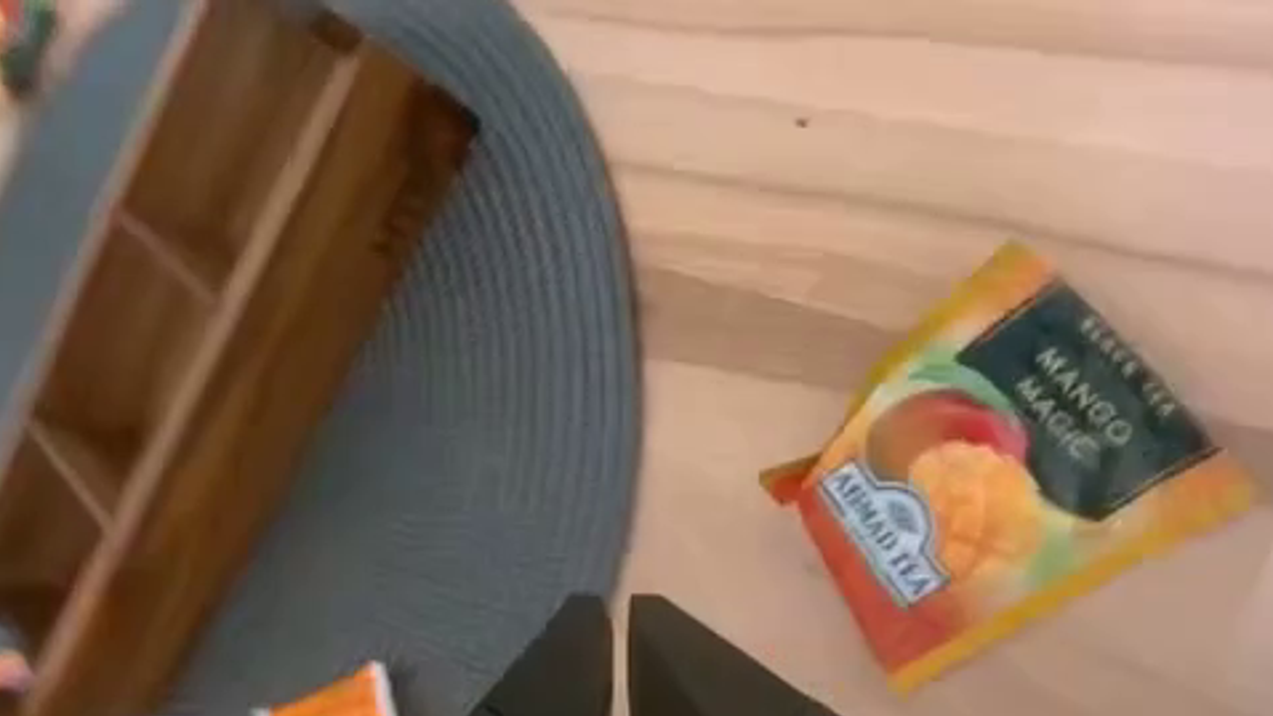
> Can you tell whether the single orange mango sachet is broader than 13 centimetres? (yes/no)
No
